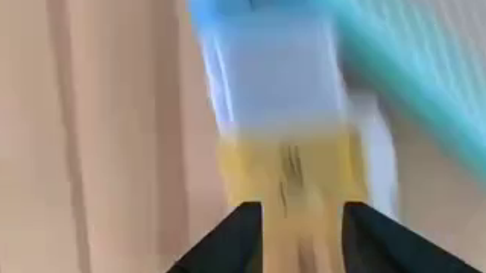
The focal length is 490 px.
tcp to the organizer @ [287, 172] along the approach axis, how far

The organizer @ [287, 172]: 1.8 inches.

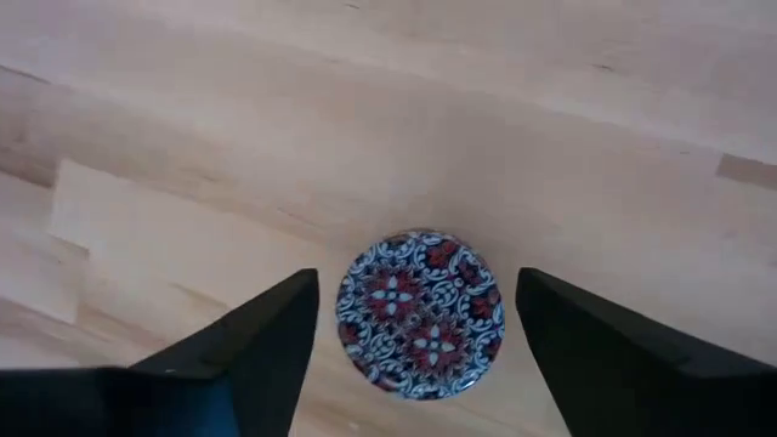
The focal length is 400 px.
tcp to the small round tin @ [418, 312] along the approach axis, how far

The small round tin @ [418, 312]: 1.0 inches.

